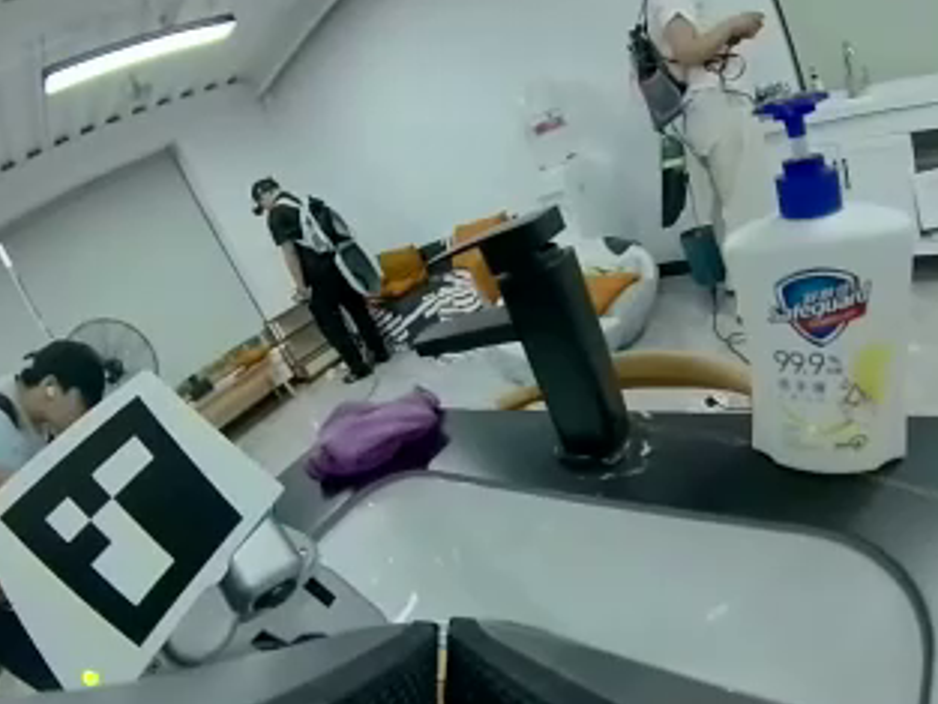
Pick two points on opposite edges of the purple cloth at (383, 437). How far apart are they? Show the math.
Real span ≈ 14.9 cm
Endpoints: (309, 452), (438, 426)
Span in pixels = √((438 - 309)² + (452 - 426)²) = 132 px
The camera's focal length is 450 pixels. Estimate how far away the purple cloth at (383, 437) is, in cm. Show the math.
Distance from the camera = focal length × real span / span in pixels = 450 × 14.9 / 132 = 50.8 cm
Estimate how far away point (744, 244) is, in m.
0.20
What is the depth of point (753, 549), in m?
0.22
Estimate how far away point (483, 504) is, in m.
0.36
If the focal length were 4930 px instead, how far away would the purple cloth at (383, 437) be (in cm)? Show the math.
Distance from the camera = focal length × real span / span in pixels = 4930 × 14.9 / 132 = 556.5 cm
